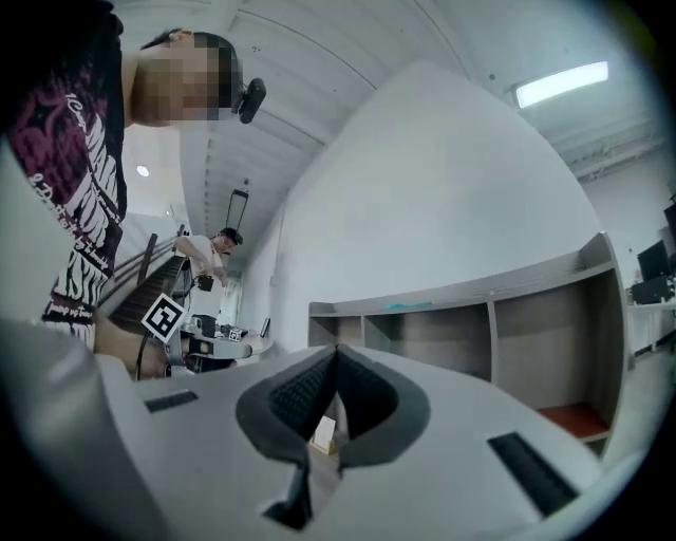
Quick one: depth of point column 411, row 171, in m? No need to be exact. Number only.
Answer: 0.54
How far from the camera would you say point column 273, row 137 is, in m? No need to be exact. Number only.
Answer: 1.27
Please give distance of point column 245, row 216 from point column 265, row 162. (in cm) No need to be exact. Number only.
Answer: 115
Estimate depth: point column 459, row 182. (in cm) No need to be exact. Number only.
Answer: 39
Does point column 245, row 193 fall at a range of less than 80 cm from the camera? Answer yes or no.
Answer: No
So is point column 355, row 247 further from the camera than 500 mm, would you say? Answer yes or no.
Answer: Yes
